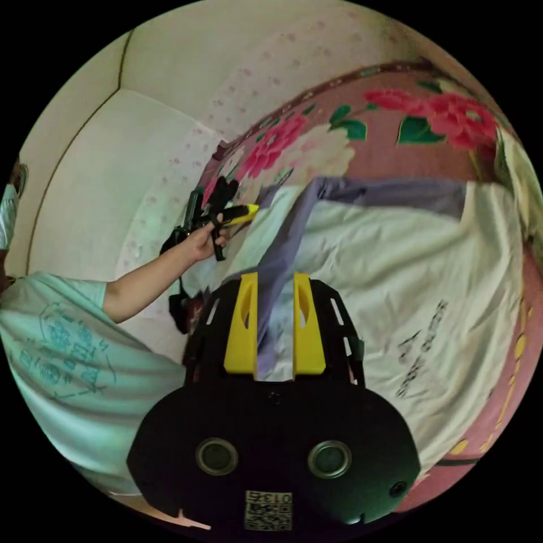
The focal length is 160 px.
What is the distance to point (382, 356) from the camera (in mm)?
183

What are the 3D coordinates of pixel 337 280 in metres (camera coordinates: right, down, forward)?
(0.113, 0.004, 0.266)

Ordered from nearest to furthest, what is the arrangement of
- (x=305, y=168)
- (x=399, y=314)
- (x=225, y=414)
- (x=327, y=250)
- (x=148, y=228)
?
(x=225, y=414)
(x=399, y=314)
(x=327, y=250)
(x=305, y=168)
(x=148, y=228)

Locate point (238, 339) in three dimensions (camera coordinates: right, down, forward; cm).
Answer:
(-1.6, 2.9, 7.1)

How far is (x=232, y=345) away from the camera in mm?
69

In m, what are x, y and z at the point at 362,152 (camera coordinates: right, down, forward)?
(0.234, -0.327, 0.304)

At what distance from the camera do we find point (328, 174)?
36.4 cm

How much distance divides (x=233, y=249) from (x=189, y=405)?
0.494 metres

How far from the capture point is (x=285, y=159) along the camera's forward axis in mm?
548

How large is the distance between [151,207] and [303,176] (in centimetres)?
175.9

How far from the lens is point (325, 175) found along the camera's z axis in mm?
371

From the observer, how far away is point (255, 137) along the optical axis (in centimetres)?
100.0

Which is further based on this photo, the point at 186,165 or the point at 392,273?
the point at 186,165

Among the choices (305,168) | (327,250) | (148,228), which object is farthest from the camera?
(148,228)

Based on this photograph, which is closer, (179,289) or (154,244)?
(179,289)

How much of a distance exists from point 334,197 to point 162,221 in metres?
1.859

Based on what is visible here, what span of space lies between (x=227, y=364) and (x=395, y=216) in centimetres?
30.4

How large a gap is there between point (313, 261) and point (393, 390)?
0.267 meters

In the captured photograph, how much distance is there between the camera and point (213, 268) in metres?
0.557

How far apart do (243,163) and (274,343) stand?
3.663 feet

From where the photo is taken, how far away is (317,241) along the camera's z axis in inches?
12.39

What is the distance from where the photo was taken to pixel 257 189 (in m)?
0.618

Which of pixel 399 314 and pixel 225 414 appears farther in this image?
pixel 399 314
